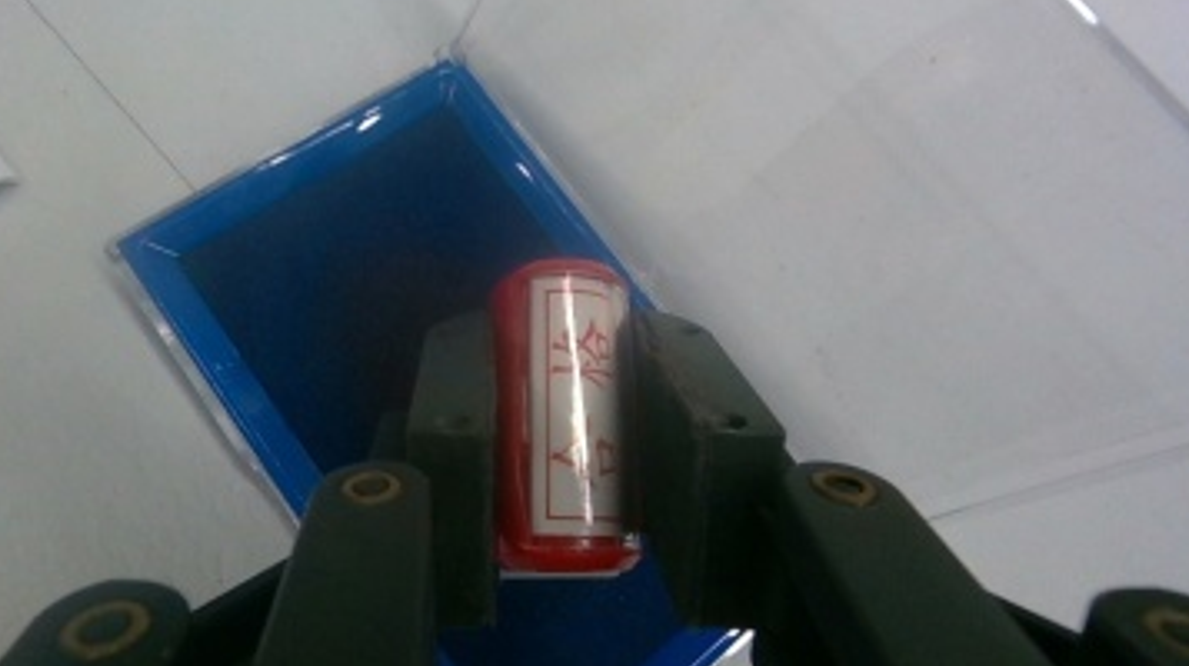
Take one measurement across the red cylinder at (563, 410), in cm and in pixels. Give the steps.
Real span ≈ 4.4 cm
Edges: (559, 260), (568, 570)
Apparent span = √((568 - 559)² + (570 - 260)²) = 310 px
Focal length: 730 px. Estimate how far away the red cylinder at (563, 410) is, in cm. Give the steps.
Depth = focal length · real span / apparent span = 730 · 4.4 / 310 = 10.4 cm
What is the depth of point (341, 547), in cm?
6.3
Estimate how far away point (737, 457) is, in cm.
7.5
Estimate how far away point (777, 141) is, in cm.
18.7
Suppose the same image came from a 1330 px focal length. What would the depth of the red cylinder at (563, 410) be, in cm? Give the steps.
Depth = focal length · real span / apparent span = 1330 · 4.4 / 310 = 18.9 cm
